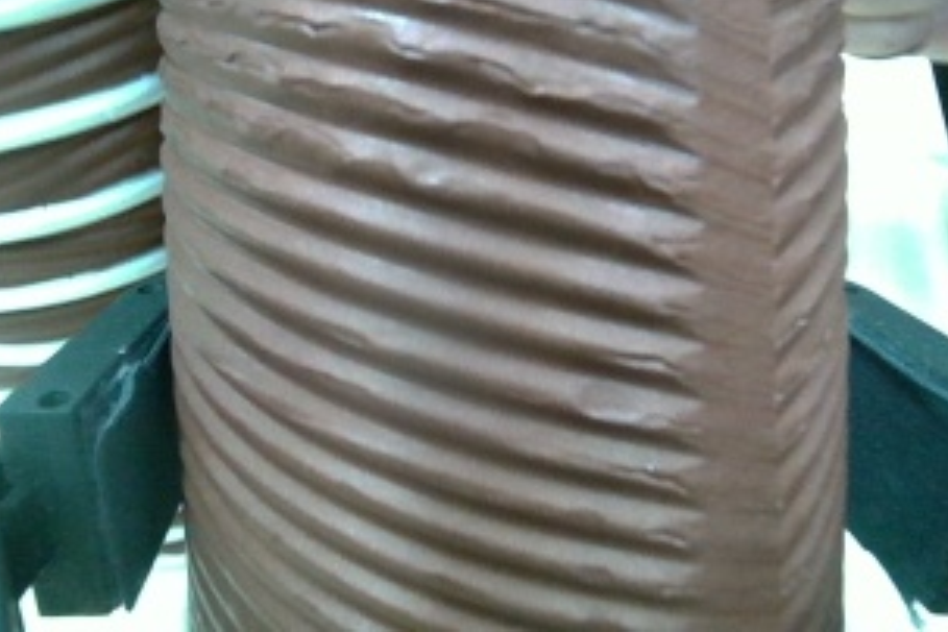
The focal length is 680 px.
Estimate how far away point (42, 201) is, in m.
0.10
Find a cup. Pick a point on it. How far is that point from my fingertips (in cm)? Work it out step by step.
Where the fingertips would meet: pixel (480, 302), depth ≈ 11.4 cm
Cup: pixel (495, 270), depth ≈ 5.2 cm
Ahead = object depth - fingertip depth = 5.2 - 11.4 = -6.2 cm
Right of the fingertips ≈ -0.4 cm
Down from the fingertips ≈ -0.6 cm
Distance = √(ahead² + right² + down²) = √((-6.2)² + (-0.4)² + (-0.6)²) = 6.2 cm
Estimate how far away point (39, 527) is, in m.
0.06
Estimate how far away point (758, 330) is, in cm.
5.3
